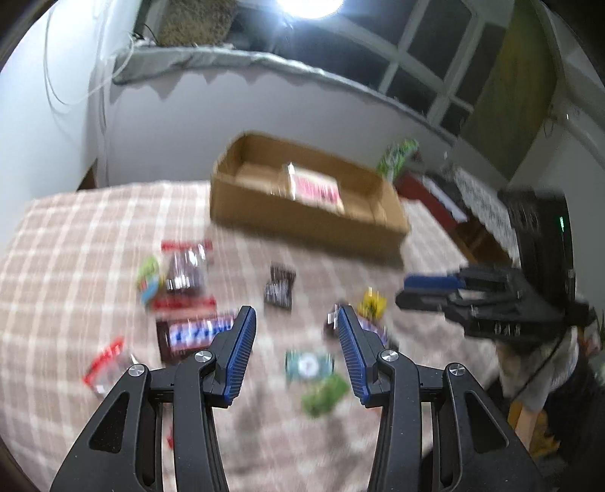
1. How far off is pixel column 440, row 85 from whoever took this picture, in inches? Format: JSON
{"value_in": 55.3}
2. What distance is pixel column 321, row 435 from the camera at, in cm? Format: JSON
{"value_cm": 14.6}
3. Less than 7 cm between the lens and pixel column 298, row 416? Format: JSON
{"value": false}
